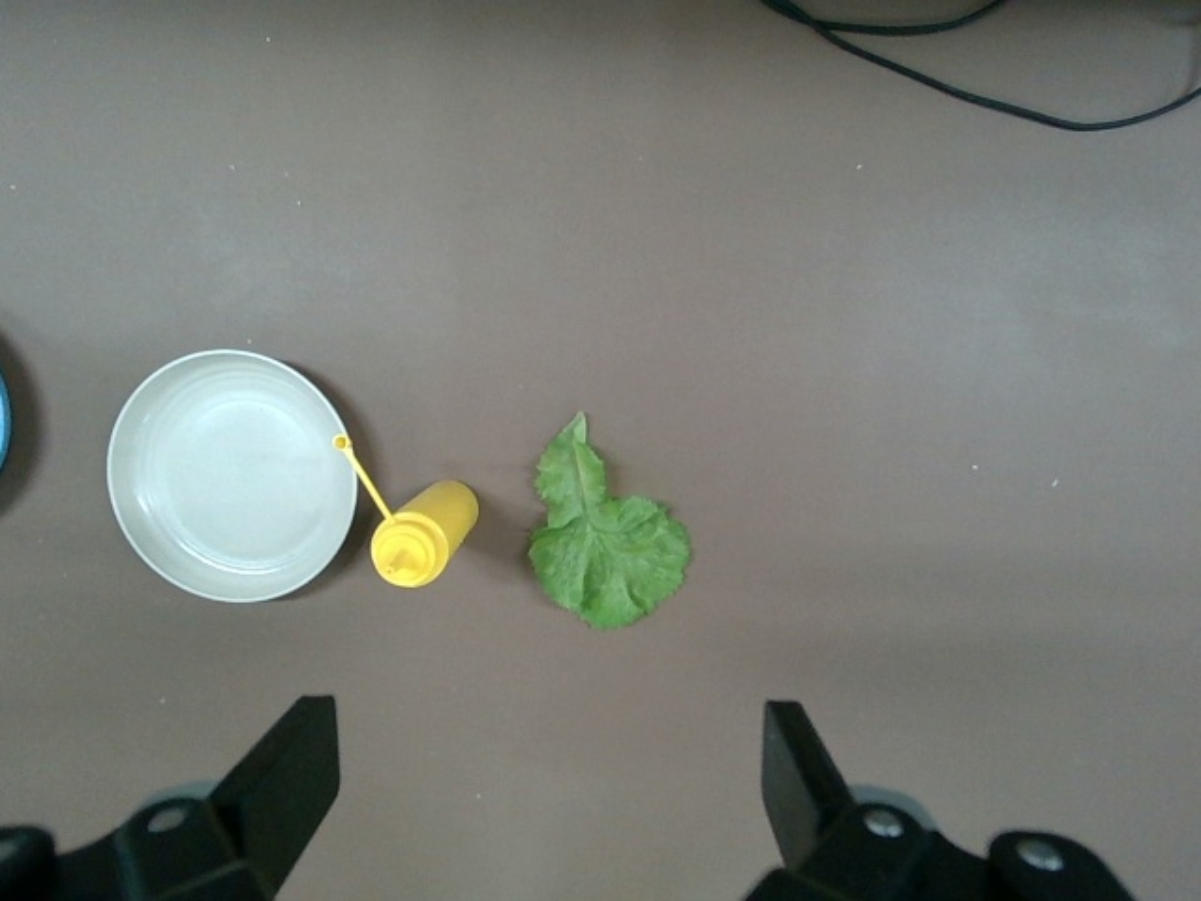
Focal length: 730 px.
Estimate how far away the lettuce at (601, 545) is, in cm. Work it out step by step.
Physical size ≈ 14.1 cm
Edge pixels: (535, 470), (654, 605)
Size in the image = √((654 - 535)² + (605 - 470)²) = 180 px
Distance = focal length × physical size / size in the image = 730 × 14.1 / 180 = 57.2 cm
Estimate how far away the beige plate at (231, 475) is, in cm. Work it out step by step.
Physical size ≈ 19.6 cm
Edge pixels: (197, 354), (263, 599)
Size in the image = √((263 - 197)² + (599 - 354)²) = 254 px
Distance = focal length × physical size / size in the image = 730 × 19.6 / 254 = 56.3 cm
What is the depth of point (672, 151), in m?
0.544
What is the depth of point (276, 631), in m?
0.590
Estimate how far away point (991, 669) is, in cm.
57.5
